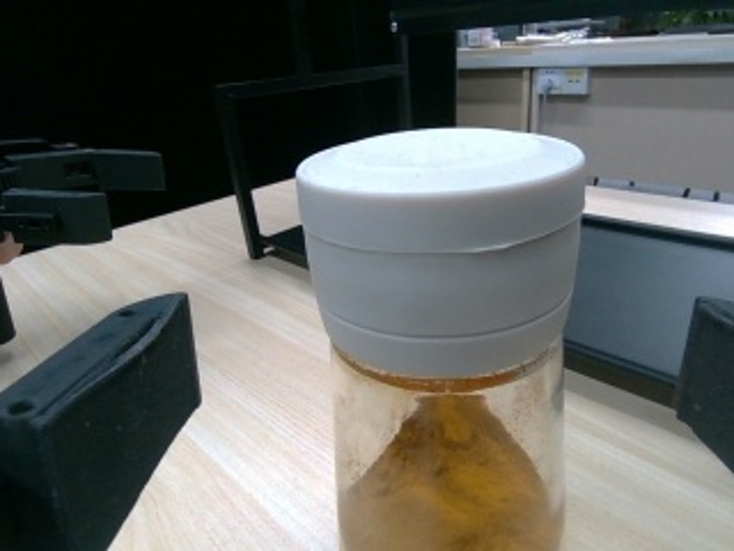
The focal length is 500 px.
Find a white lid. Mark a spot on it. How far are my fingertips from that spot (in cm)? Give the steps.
Where the fingertips would meet: at (425, 305), depth ≈ 11.2 cm
White lid: at (443, 207), depth ≈ 7.5 cm
Ahead = object depth − fingertip depth = 7.5 − 11.2 = -3.7 cm
Right of the fingertips ≈ 0.0 cm
Down from the fingertips ≈ -1.7 cm
Straight-line distance = √(ahead² + right² + down²) = √((-3.7)² + 0.0² + (-1.7)²) = 4.1 cm
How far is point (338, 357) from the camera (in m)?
0.108
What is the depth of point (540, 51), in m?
1.622
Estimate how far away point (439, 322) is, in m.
0.085
